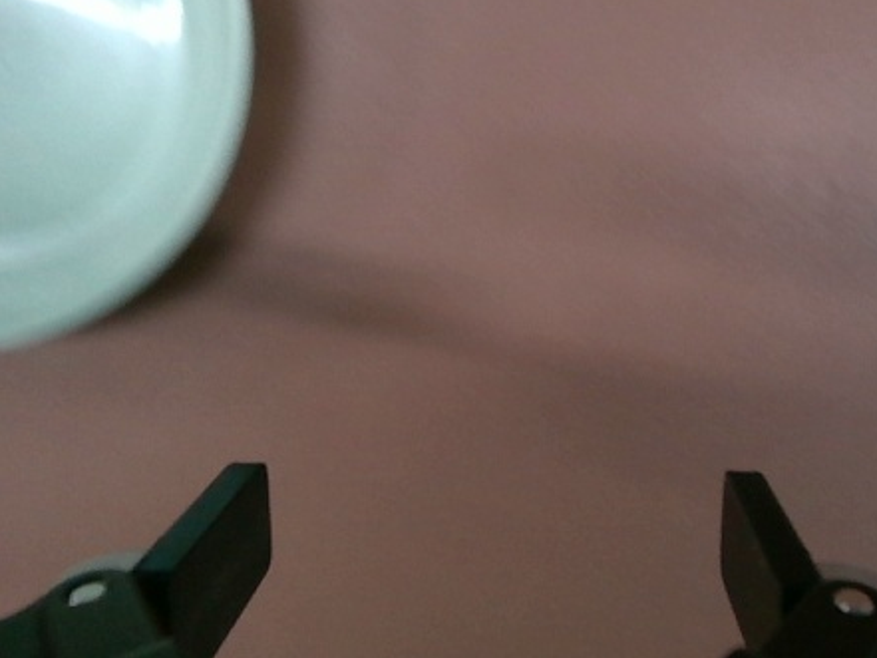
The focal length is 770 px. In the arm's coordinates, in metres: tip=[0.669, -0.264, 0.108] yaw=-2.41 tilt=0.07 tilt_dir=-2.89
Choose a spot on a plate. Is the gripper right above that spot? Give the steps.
Plate: at (76, 12)
Where the gripper would land: (498, 364)
Offset right in the image: about -0.131 m
Offset up in the image: about 0.120 m
Image right, in the arm's axes = (cos(yaw), sin(yaw)) = (cos(-2.41), sin(-2.41)) = (-0.744, -0.668)
Image up, in the arm's axes = (-sin(yaw), cos(yaw)) = (0.668, -0.744)
Move = offset right * image right + offset up * image up = -0.131 * (-0.744, -0.668) + 0.120 * (0.668, -0.744) = (0.178, -0.002) m
Goal = tip + move = (0.669, -0.264) + (0.178, -0.002) = (0.847, -0.266) m
Length of the move = sqrt(0.178^2 + (-0.002)^2) = 0.178 m
Lined up (within 0.02 m)? 0.178 >= 0.02, so no
